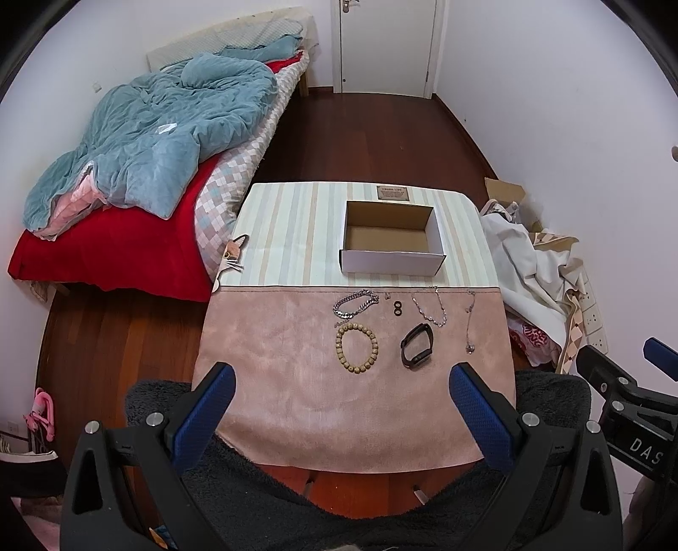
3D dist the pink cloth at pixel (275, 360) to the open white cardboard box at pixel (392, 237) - 329 millimeters
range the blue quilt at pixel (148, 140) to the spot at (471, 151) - 1824 millimeters
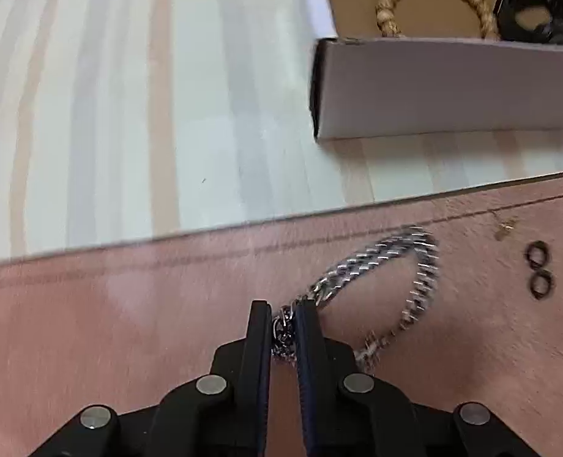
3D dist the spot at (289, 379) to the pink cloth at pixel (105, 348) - 81 millimeters
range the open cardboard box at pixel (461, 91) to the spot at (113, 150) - 154 millimeters
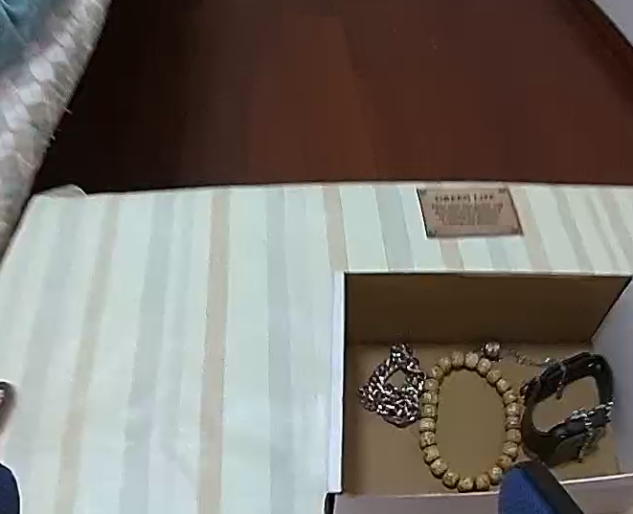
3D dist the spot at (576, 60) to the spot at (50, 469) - 1520 millimeters
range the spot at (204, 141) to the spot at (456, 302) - 932 millimeters
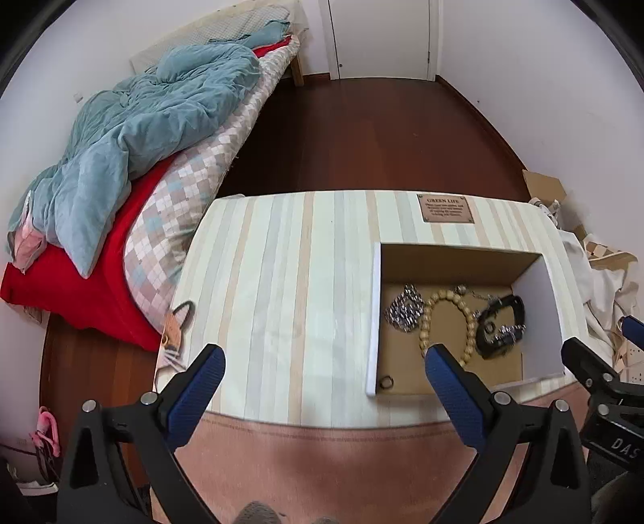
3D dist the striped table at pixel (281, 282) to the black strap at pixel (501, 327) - 252 millimeters
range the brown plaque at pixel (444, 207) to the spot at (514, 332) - 186 millimeters
